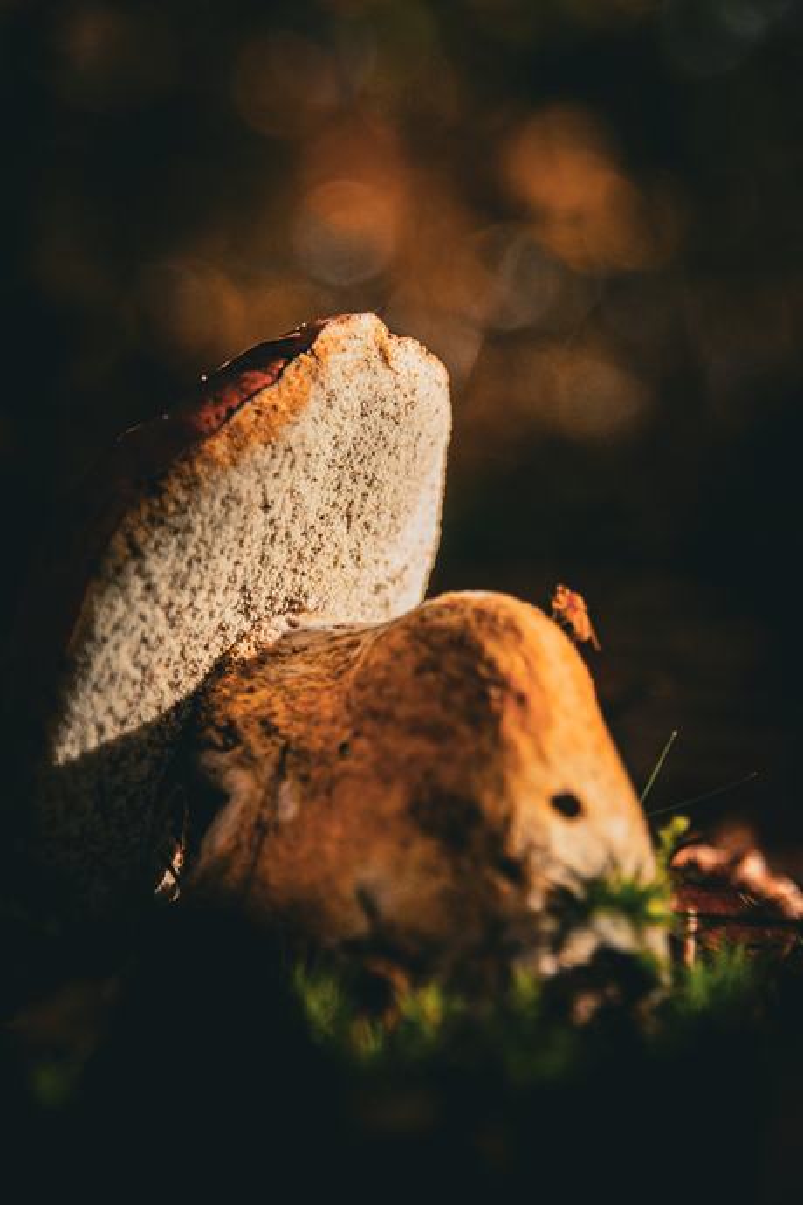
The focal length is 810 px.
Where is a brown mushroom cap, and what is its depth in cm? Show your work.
Position in the image: (414, 784)
Endpoints: (187, 788), (627, 781)
Apparent size = √((627 − 187)² + (788 − 781)²) = 440 px
True size ≈ 6.5 cm
Distance = focal length × true size / apparent size = 810 × 6.5 / 440 = 12.0 cm
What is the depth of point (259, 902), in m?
0.117
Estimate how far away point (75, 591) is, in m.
0.122
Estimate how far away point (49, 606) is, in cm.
12.4
